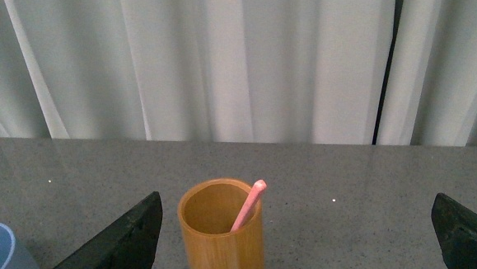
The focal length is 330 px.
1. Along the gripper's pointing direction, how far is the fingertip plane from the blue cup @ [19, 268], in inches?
4.8
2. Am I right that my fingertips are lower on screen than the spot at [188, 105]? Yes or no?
yes
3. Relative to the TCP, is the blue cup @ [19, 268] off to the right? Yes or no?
no
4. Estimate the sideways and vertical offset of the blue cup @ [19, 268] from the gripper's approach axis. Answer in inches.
9.4 to the left, 7.8 down
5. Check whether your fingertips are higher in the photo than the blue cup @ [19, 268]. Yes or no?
yes
